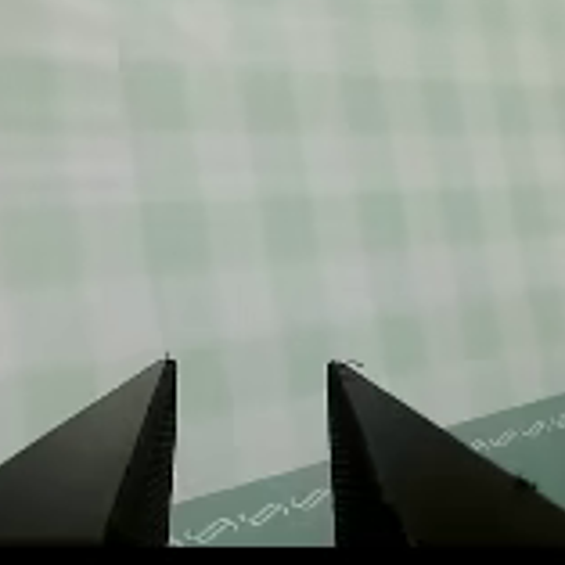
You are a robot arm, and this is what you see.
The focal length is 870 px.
I'd like to know which is nearer the camera: the surface at [494, 224] or the surface at [235, 235].
=> The surface at [235, 235].
how about the surface at [361, 318], is it farther than 310 millimetres from the camera
=> Yes.
Is the surface at [250, 430] at a shallower depth than the surface at [451, 127]?
=> Yes.
Tell me how far into the scene the surface at [325, 289] sits, measured from the camera. A rough figure will do. Spell it out.
=> Five hundred twenty-three millimetres.
